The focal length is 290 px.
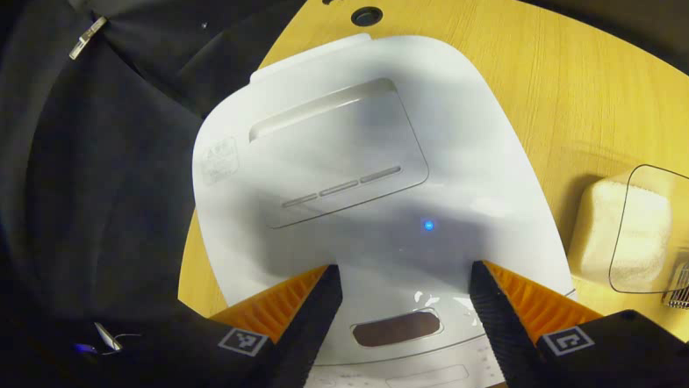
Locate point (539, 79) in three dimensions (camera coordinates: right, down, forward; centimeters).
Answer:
(30.6, -20.2, 33.3)

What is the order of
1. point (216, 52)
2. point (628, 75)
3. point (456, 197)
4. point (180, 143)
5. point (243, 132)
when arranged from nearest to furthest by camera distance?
point (456, 197) < point (243, 132) < point (628, 75) < point (216, 52) < point (180, 143)

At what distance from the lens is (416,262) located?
162 mm

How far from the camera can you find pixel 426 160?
169mm

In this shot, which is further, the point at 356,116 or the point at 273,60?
the point at 273,60

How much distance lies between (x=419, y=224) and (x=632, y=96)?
518 millimetres

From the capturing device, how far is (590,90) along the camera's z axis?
30.5 cm

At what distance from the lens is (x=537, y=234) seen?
0.474 feet

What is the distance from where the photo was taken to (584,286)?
0.901ft

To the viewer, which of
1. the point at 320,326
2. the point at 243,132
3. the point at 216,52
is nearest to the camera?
the point at 320,326

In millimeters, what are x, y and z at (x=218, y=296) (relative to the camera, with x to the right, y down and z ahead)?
(-221, 202, 423)

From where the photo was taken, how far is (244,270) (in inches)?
7.52

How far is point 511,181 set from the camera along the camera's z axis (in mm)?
153

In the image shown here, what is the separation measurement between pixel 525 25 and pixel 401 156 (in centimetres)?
44.1

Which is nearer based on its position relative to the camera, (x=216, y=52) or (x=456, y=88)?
(x=456, y=88)

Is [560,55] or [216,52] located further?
[216,52]

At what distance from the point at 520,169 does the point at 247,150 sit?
0.195 meters

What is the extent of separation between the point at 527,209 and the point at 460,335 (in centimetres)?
10.1

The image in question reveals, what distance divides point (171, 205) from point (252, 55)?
0.537 meters

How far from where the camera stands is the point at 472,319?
146 mm

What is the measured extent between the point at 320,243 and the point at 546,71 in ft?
1.480

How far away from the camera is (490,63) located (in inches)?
14.00

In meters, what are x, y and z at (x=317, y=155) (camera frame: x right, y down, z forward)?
(-0.019, -0.029, 0.190)
